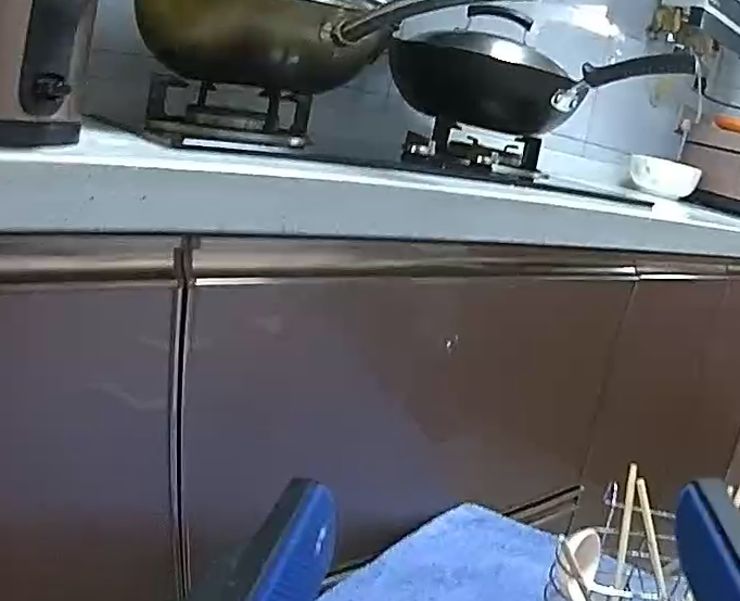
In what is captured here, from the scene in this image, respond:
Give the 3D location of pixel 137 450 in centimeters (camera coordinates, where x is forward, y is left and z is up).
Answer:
(47.3, 17.9, -11.0)

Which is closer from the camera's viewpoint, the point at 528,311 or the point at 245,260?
the point at 245,260

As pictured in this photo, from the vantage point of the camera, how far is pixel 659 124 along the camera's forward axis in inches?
65.71

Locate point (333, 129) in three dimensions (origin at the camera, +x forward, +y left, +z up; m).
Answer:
(1.148, 0.070, 0.298)

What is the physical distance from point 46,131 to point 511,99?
2.198ft

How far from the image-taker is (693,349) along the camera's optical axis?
963mm

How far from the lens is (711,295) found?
94.2cm

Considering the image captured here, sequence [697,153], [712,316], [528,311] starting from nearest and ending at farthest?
[528,311] < [712,316] < [697,153]

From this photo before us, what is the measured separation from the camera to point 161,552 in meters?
0.510

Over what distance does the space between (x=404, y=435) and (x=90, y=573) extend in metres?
0.322

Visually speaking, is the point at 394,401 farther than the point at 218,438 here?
Yes

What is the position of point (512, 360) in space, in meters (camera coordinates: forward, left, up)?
(0.696, -0.151, -0.064)

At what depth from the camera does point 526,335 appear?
697 millimetres

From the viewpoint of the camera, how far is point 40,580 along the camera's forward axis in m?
0.447

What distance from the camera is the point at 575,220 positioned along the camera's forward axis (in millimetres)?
669

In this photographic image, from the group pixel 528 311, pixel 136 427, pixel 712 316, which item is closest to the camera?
pixel 136 427

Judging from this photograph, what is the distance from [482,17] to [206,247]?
0.714 meters

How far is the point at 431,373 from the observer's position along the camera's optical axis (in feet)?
2.063

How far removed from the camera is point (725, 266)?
3.100 ft

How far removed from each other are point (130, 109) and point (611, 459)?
86.5 cm

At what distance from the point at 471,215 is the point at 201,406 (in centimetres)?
28.3

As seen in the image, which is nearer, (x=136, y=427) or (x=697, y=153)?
(x=136, y=427)

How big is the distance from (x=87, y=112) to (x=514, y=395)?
68.8 cm
